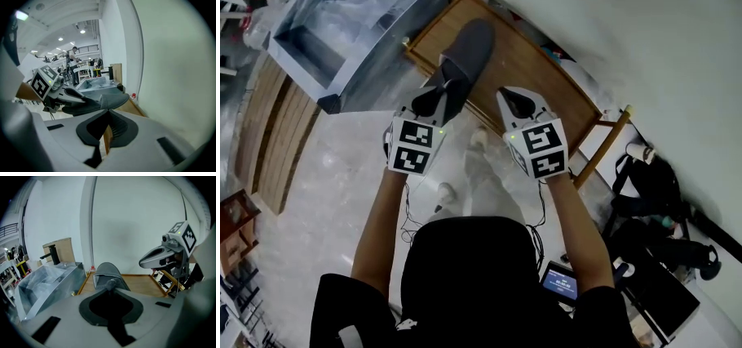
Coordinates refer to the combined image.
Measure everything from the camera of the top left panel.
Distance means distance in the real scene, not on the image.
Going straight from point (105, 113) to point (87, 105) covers 113 millimeters.
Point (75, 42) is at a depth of 4736 millimeters.
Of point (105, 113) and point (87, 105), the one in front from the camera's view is point (105, 113).
